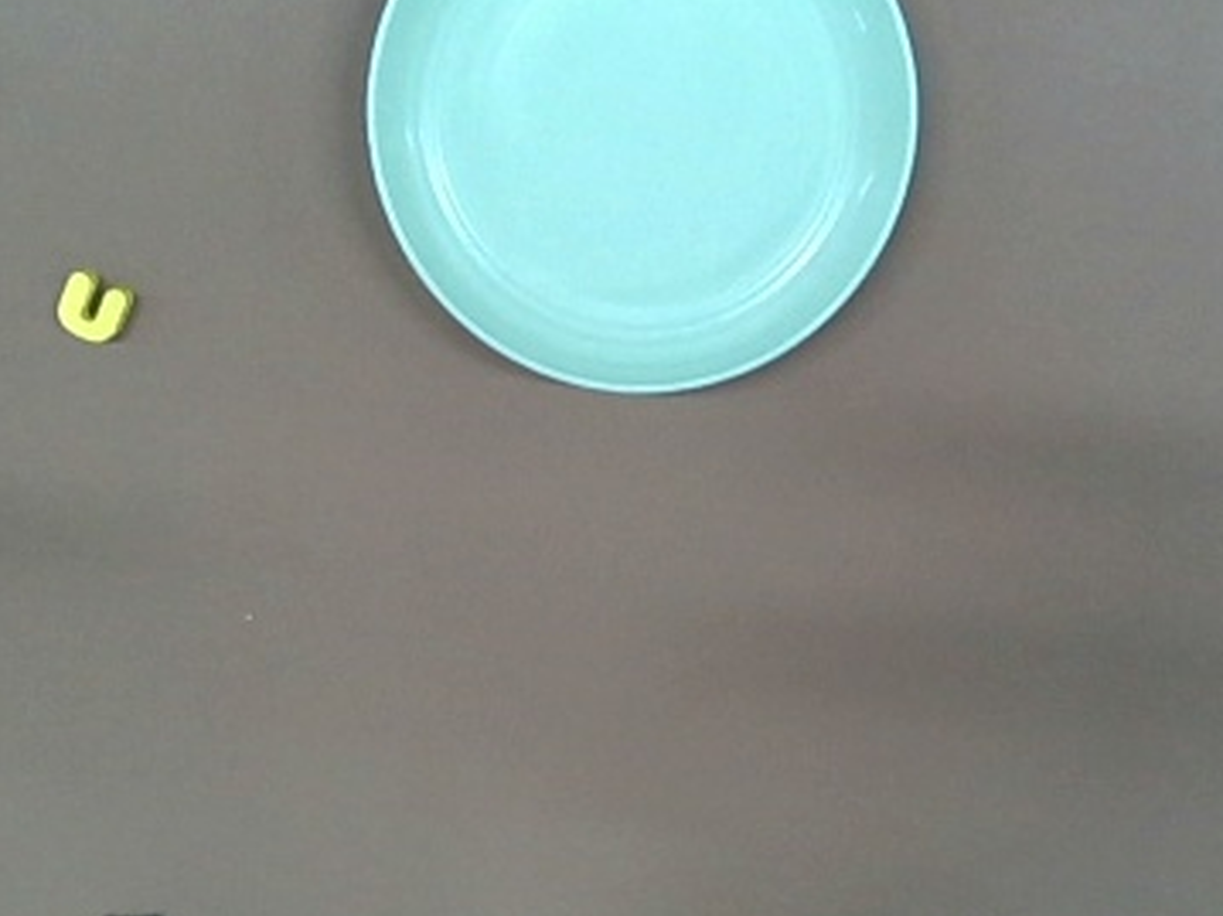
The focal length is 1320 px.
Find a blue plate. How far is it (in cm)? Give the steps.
Location: (642, 86)
Endpoints: (369, 108), (914, 108)
Span in pixels = 914 - 369 = 545 px
Physical span ≈ 19.7 cm
Depth = focal length * physical span / span in pixels = 1320 * 19.7 / 545 = 47.7 cm
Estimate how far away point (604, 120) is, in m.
0.495
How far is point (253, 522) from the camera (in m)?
0.542
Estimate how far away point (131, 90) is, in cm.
49.1
